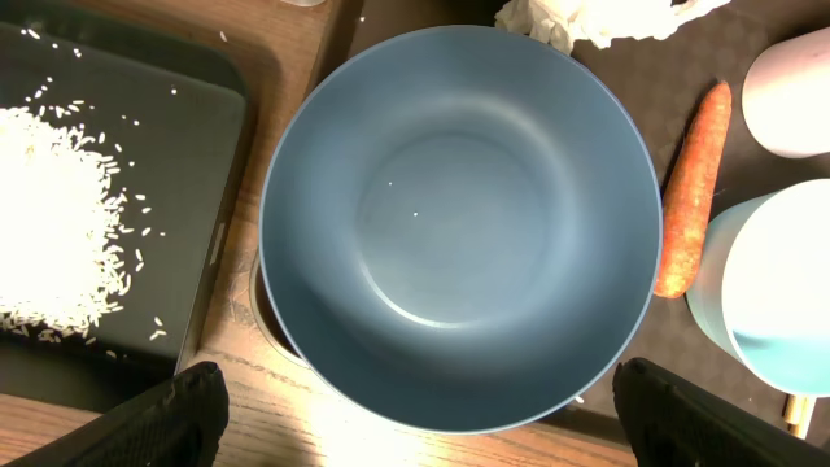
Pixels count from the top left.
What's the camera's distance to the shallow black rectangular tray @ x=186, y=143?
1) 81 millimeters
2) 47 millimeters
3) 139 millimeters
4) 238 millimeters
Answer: 4
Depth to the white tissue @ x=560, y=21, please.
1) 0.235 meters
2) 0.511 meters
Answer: 1
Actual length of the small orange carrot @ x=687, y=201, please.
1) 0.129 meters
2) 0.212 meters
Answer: 1
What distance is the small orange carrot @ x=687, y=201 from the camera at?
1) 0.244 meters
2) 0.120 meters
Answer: 1
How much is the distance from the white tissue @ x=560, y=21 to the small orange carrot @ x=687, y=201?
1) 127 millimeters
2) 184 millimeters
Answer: 1
